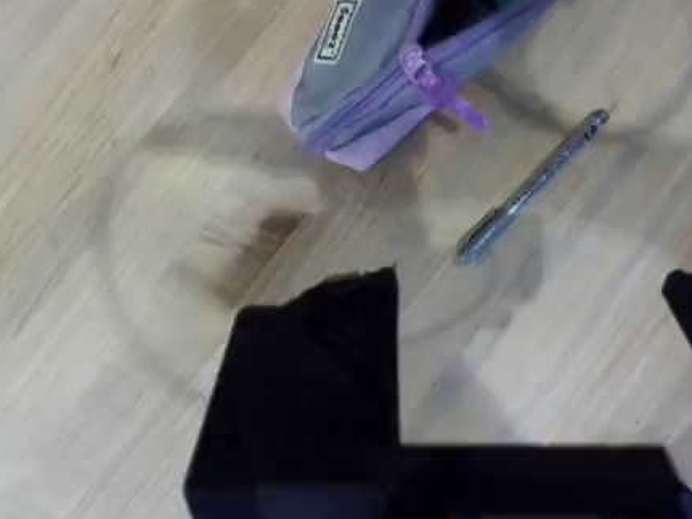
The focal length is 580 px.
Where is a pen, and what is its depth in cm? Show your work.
Location: (535, 187)
Edge pixels: (457, 261), (607, 111)
Apparent span = √((607 − 457)² + (261 − 111)²) = 212 px
Physical span ≈ 14.6 cm
Depth = focal length × physical span ÷ apparent span = 580 × 14.6 ÷ 212 = 39.9 cm
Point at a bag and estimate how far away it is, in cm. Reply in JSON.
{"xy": [405, 44], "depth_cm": 28.7}
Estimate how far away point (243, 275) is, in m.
0.37
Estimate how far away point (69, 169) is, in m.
0.35
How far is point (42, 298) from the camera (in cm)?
35.4
